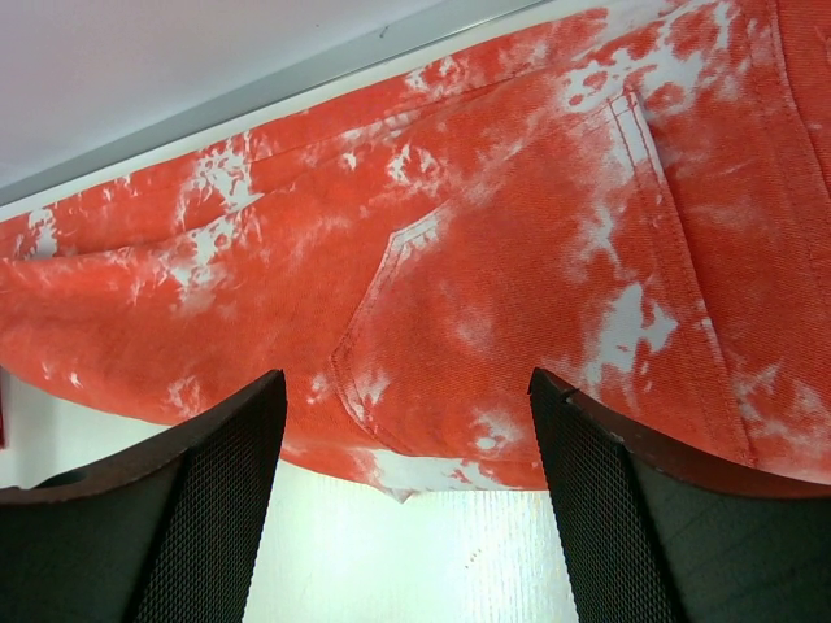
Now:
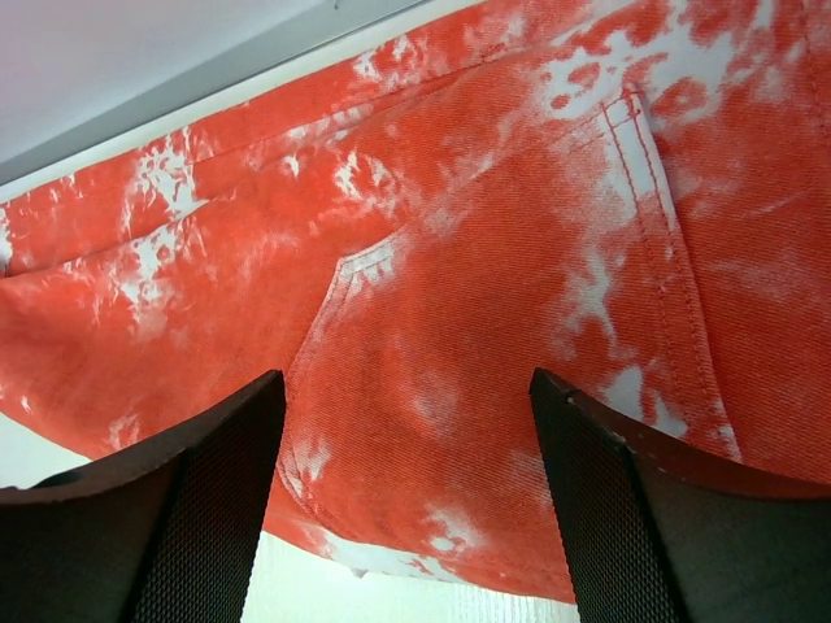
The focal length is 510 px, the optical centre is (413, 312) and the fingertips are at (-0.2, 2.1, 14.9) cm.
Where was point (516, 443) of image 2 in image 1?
[543, 351]
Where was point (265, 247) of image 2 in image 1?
[319, 229]
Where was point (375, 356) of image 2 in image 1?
[424, 302]
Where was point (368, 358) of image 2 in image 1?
[417, 305]
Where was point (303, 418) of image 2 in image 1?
[363, 357]
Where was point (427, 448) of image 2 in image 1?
[472, 364]
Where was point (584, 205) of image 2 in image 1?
[594, 172]
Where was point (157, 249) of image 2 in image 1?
[215, 238]
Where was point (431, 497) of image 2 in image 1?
[478, 403]
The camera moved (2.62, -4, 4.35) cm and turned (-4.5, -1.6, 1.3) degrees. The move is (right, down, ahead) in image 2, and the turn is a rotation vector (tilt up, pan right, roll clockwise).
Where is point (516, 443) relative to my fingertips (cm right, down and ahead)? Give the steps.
Match in image 1: (543, 351)
Lens distortion: small
Corrected for the turn = (543, 351) rotated by (4.5, 1.6, -1.3) degrees = (558, 308)
Disparity in y = 308 − 443 = -135 px
Pixels from centre = 308 − 312 = -4 px
Depth = (focal length × move down − pixels from centre × move ahead) ÷ disparity = (510 × (-4) − (-4) × 4.35) ÷ (-135) = (-2040 − (-17.4)) ÷ (-135) = -2022.6 ÷ (-135) = 15.0 cm
Right of the camera = (x − centre x) × depth ÷ focal length = (516 − 413) × 15.0 ÷ 510 = 3.0 cm
Down from the camera = (y − centre y) × depth ÷ focal length = (443 − 312) × 15.0 ÷ 510 = 3.9 cm
From the fingertips = (right, down, depth) − fingertips = (3.0, 3.9, 15.0) − (-0.2, 2.1, 14.9) = (3.2, 1.8, 0.1) cm
Would closing now pinch that exact spot? maybe
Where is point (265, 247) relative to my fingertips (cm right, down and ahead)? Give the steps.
Match in image 1: (319, 229)
Lens distortion: small
Corrected for the turn = (319, 229) rotated by (4.5, 1.6, -1.3) degrees = (330, 190)
Disparity in x = 330 − 265 = 65 px
Pixels from centre = 330 − 413 = -83 px
Depth = (focal length × move right − pixels from centre × move ahead) ÷ disparity = (510 × 2.62 − (-83) × 4.35) ÷ 65 = (1336.2 − (-361.05)) ÷ 65 = 1697.25 ÷ 65 = 26.1 cm
Right of the camera = (x − centre x) × depth ÷ focal length = (265 − 413) × 26.1 ÷ 510 = -7.6 cm
Down from the camera = (y − centre y) × depth ÷ focal length = (247 − 312) × 26.1 ÷ 510 = -3.3 cm
From the fingertips = (right, down, depth) − fingertips = (-7.6, -3.3, 26.1) − (-0.2, 2.1, 14.9) = (-7.4, -5.4, 11.2) cm
Would closing now pinch that exact spot? no
